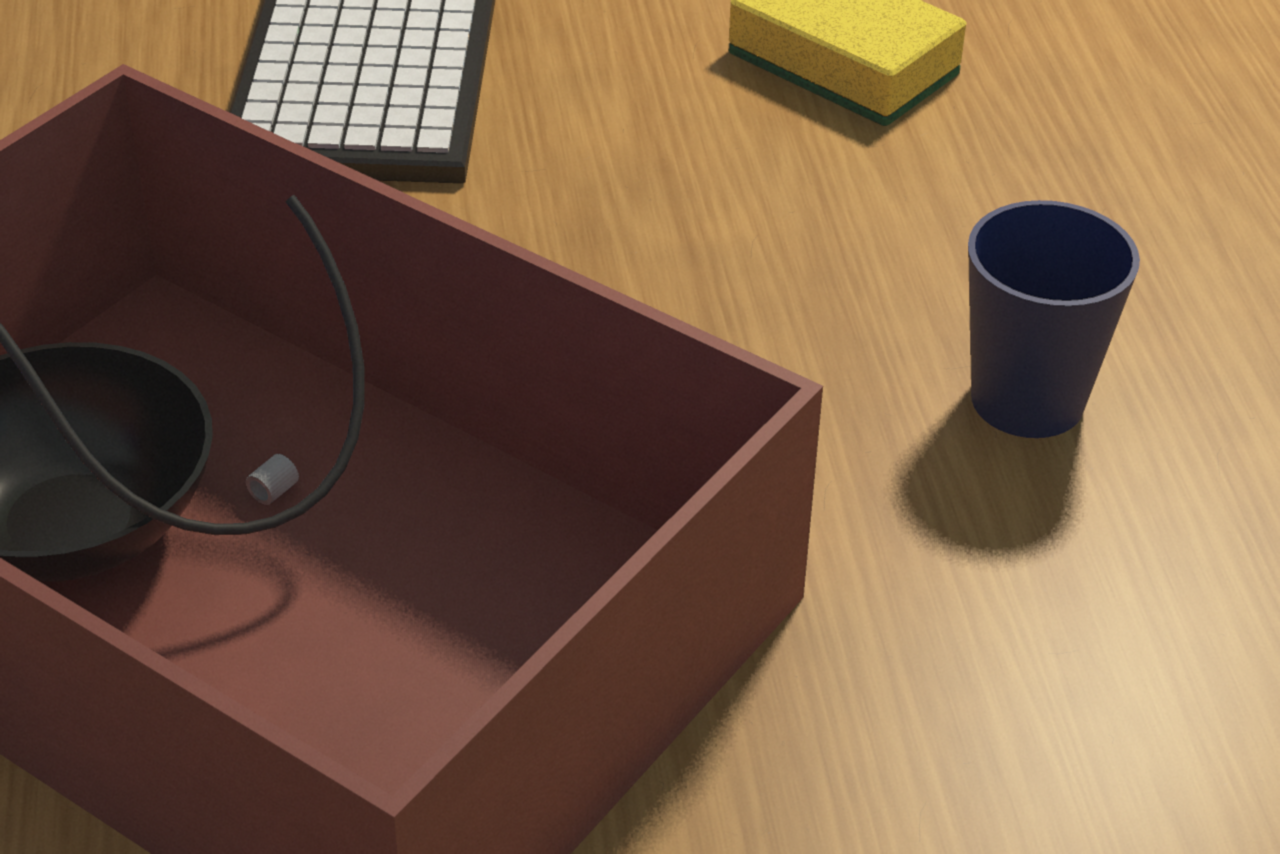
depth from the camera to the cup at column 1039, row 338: 990 millimeters.
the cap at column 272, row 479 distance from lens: 989 millimeters.
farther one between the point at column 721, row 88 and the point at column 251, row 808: The point at column 721, row 88.
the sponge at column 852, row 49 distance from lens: 1216 millimeters.
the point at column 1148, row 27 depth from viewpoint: 1301 millimeters.
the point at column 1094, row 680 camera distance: 931 millimeters.
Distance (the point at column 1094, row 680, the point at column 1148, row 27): 510 millimeters.
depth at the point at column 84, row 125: 1029 millimeters.
